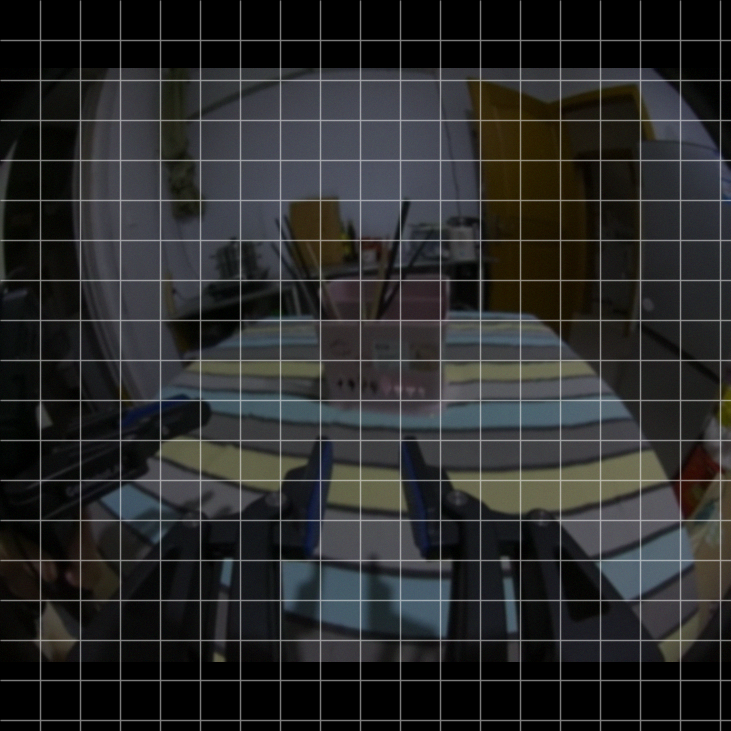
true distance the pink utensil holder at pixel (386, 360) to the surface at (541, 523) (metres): 0.24
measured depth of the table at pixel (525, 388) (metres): 0.32
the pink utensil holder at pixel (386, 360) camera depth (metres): 0.30
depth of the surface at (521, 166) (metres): 1.15
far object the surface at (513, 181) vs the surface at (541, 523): surface at (513, 181)
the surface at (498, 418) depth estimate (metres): 0.28
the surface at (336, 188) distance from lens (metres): 1.47
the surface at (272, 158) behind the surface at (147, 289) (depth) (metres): 0.25
